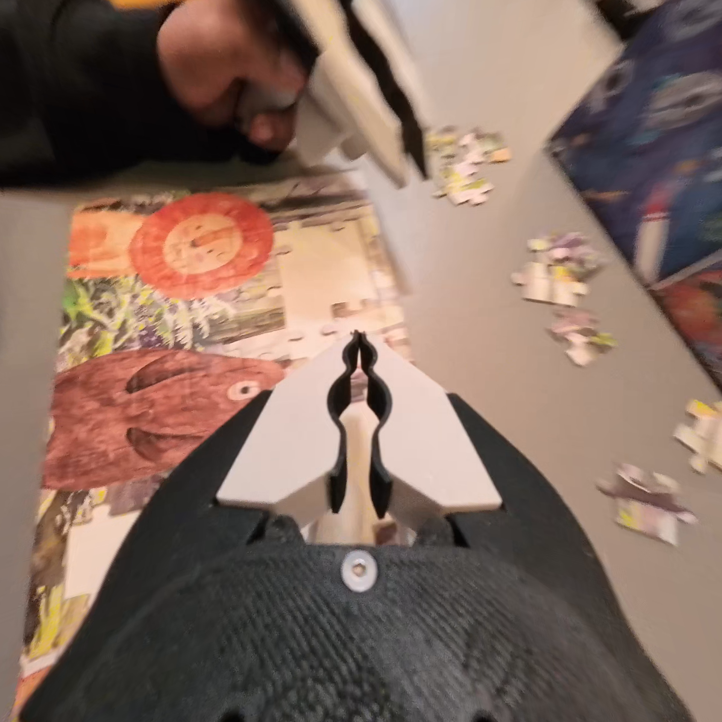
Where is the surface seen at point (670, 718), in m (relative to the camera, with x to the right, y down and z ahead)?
(0.040, 0.046, 0.039)

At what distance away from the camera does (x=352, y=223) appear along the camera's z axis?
228 millimetres

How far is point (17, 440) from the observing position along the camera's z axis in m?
0.172

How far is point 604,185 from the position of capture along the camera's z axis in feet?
0.736

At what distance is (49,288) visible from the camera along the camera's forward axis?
0.666 feet

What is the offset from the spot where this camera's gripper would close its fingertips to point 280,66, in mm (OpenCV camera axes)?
(-42, -139, 5)

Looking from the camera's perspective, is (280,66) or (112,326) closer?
(280,66)

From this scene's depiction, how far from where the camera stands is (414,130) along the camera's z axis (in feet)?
0.540

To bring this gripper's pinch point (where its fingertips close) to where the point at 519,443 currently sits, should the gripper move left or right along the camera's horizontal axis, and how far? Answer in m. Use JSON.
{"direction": "right", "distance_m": 0.094}

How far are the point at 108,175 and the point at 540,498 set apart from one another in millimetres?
337

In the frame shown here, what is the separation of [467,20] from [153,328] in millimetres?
427

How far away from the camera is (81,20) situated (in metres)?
0.176

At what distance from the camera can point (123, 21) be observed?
17.3cm

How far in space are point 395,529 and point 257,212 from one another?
0.233 meters

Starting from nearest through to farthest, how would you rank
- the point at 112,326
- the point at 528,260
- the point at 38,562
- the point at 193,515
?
the point at 193,515 → the point at 38,562 → the point at 112,326 → the point at 528,260

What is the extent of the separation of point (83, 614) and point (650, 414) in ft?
1.072

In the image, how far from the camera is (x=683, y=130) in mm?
184

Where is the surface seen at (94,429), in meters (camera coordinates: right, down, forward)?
(-0.153, 0.040, 0.174)

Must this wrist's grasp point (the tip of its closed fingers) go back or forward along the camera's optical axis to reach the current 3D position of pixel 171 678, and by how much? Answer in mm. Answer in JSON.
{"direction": "back", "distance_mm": 113}

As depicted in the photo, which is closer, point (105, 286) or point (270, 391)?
point (270, 391)

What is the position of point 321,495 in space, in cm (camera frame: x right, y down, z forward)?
(-0.9, 3.1, 7.0)

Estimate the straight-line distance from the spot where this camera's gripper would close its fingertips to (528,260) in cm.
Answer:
15.2

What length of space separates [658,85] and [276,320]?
28.3 cm

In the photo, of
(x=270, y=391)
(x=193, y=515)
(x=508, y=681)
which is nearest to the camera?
(x=508, y=681)

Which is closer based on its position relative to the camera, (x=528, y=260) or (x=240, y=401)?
(x=240, y=401)

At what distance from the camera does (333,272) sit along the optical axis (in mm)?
213

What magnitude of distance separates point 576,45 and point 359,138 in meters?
0.331
